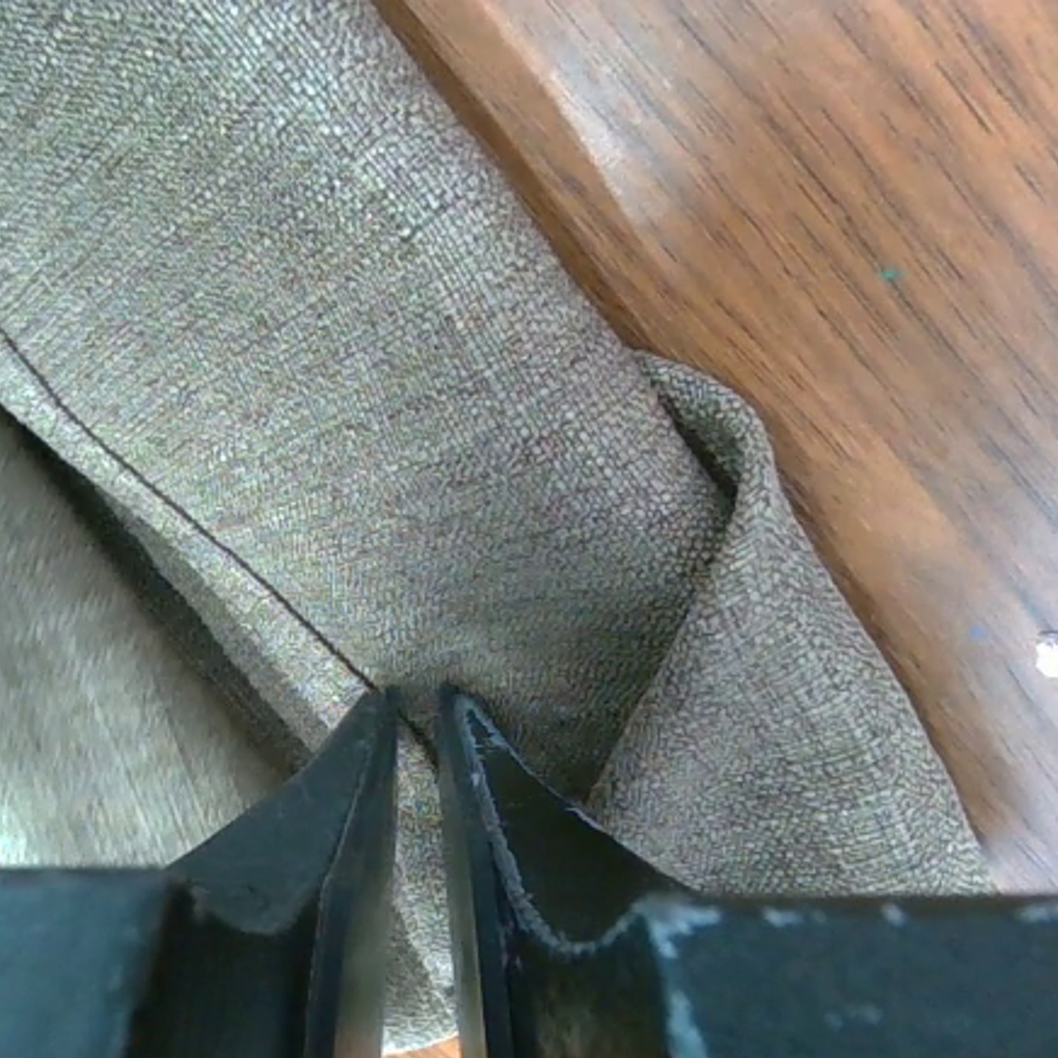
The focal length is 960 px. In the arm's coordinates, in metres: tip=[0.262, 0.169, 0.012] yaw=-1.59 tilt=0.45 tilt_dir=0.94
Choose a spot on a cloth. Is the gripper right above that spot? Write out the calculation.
Cloth: at (197, 236)
Spot straight below the gripper: (415, 712)
Offset right in the image ~ -0.023 m
Offset up in the image ~ 0.073 m
Image right, in the arm's axes = (cos(yaw), sin(yaw)) = (cos(-1.59), sin(-1.59)) = (-0.019, -1.000)
Image up, in the arm's axes = (-sin(yaw), cos(yaw)) = (1.000, -0.019)
Move = offset right * image right + offset up * image up = -0.023 * (-0.019, -1.000) + 0.073 * (1.000, -0.019) = (0.073, 0.022) m
New position = tip + move = (0.262, 0.169) + (0.073, 0.022) = (0.335, 0.191) m
Distance to move = sqrt(0.073**2 + 0.022**2) = 0.076 m
Lined up (within 0.02 m)? 0.076 >= 0.02, so no
